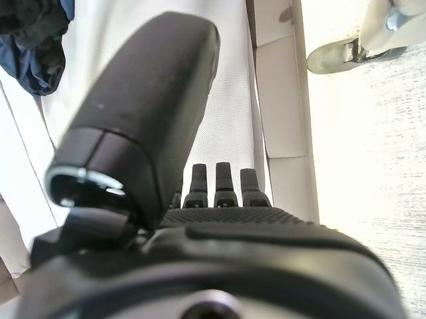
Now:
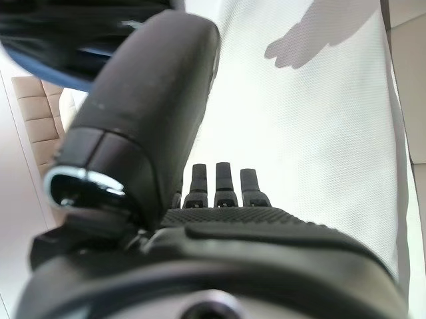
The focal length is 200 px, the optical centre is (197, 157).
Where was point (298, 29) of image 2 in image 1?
hidden
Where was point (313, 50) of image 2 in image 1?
hidden
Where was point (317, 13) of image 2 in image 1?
hidden
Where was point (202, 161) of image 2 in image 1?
hidden
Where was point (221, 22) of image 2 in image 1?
[117, 22]
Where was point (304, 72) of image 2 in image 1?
hidden
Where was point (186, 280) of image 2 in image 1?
on the gripper
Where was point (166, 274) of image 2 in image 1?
on the gripper
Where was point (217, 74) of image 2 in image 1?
hidden
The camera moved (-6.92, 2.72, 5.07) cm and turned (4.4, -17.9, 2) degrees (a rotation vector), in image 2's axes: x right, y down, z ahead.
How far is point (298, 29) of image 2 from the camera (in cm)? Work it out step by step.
Same point in image 1: hidden, so can't triangulate
Estimated depth ≈ 32.0 cm
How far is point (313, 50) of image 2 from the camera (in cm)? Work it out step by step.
Same point in image 1: hidden, so can't triangulate
Estimated depth ≈ 31.7 cm
